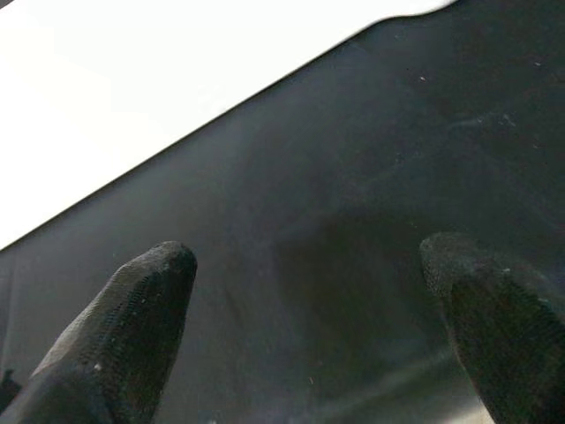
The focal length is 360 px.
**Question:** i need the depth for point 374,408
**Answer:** 15.6 cm.

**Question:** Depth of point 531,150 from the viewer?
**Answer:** 16.7 cm.

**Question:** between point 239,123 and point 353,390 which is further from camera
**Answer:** Point 239,123.

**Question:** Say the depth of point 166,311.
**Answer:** 7.9 cm.

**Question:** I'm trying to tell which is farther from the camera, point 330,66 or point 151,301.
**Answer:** Point 330,66.

